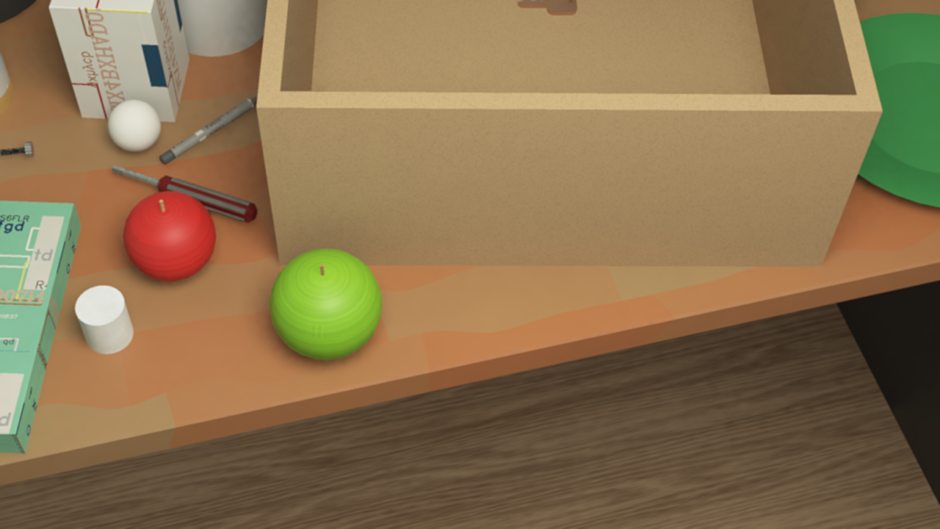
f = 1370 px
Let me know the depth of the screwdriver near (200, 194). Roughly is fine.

Roughly 1022 mm.

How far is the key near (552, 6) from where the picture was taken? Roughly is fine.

Roughly 1162 mm.

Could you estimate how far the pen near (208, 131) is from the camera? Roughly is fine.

Roughly 1070 mm.

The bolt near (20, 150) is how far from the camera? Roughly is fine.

Roughly 1053 mm.

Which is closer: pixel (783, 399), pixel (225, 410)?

Pixel (225, 410).

